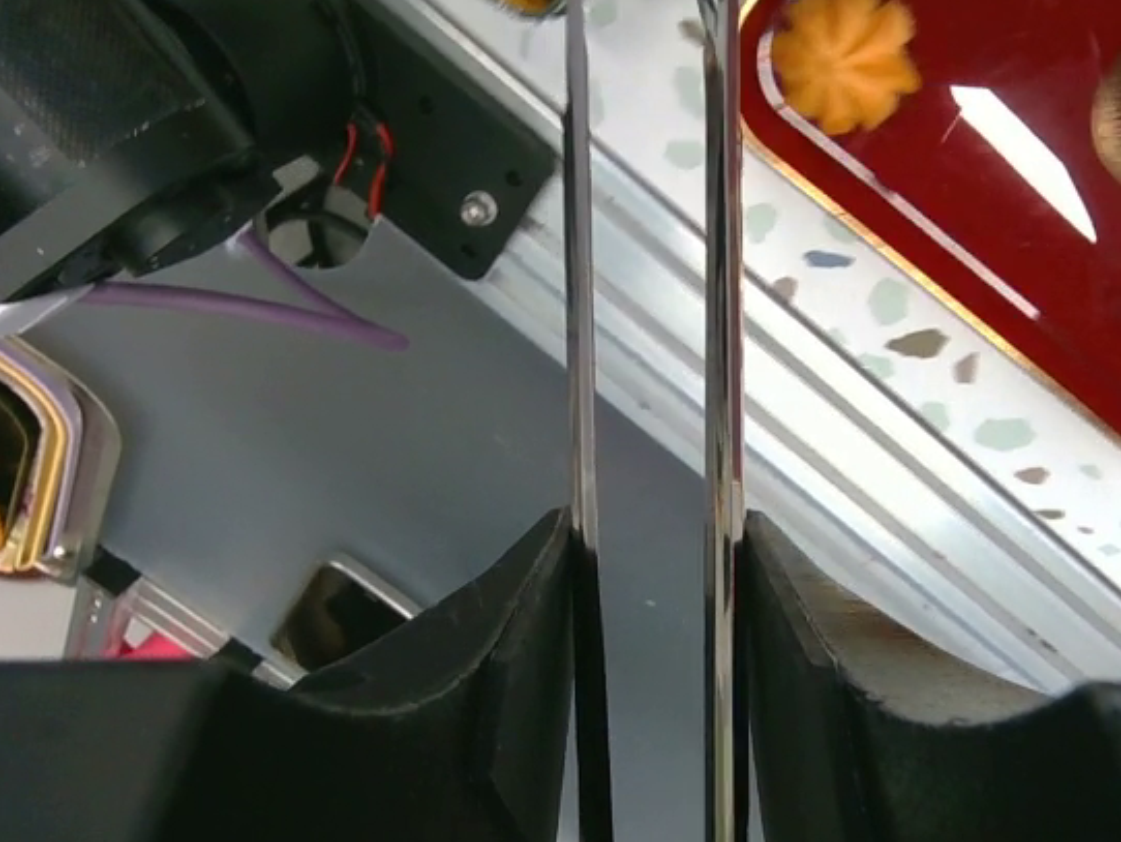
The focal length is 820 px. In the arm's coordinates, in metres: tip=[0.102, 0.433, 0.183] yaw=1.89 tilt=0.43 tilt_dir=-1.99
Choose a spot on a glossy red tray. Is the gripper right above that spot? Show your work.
Glossy red tray: pixel (1093, 170)
Where the gripper would land: (820, 225)
Offset right in the picture ≈ 0.080 m
Offset up in the picture ≈ 0.028 m
Picture right, in the arm's axes = (cos(yaw), sin(yaw)) = (cos(1.89), sin(1.89)) = (-0.314, 0.949)
Picture up, in the arm's axes = (-sin(yaw), cos(yaw)) = (-0.949, -0.314)
Move = offset right × picture right + offset up × picture up = 0.080 × (-0.314, 0.949) + 0.028 × (-0.949, -0.314) = (-0.052, 0.067) m
New position = tip + move = (0.102, 0.433) + (-0.052, 0.067) = (0.050, 0.500) m
Length of the move = √((-0.052)² + 0.067²) = 0.085 m
Lined up (within 0.02 m)? 0.085 ≥ 0.02, so no
